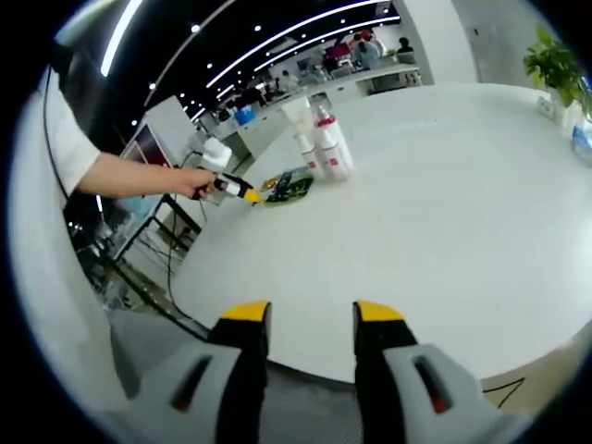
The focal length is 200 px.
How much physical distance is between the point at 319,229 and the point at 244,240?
0.577 ft

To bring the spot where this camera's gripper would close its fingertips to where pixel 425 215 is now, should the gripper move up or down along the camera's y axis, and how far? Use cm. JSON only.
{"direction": "up", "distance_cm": 5.6}

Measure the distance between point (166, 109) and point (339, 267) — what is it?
5.082m

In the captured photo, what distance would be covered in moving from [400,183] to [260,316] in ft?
1.034

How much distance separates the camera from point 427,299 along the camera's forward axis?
168 millimetres

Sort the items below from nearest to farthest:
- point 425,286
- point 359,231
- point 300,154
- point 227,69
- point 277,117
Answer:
point 425,286
point 359,231
point 300,154
point 277,117
point 227,69

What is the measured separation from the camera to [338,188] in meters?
0.385

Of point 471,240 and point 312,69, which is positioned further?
point 312,69

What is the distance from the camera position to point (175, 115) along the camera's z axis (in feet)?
10.772

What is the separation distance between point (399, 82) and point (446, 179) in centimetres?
309.7

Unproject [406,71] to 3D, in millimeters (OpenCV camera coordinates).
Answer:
(1157, -1725, 1604)

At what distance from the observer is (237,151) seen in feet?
11.727

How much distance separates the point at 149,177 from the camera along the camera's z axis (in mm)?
304

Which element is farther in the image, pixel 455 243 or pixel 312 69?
pixel 312 69

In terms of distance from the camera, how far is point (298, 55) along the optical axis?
403.7cm

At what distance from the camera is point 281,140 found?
86.4 centimetres

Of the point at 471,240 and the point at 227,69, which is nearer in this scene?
the point at 471,240

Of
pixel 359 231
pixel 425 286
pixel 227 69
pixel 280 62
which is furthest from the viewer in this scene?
pixel 280 62

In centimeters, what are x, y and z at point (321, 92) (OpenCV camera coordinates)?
(15.1, -154.2, 206.5)

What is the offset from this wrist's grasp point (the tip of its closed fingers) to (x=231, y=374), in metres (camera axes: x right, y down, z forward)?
(-0.037, -0.002, -0.083)

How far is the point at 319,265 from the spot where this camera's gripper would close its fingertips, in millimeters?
144

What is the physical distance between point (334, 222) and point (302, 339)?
0.191 m

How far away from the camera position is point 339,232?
300 millimetres

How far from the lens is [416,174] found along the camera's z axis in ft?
1.026

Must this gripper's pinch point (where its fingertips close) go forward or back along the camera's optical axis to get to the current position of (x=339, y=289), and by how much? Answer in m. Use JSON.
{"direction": "forward", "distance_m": 0.102}

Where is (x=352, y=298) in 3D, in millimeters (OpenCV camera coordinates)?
(52, 98, 213)

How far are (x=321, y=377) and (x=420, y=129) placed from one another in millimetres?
569
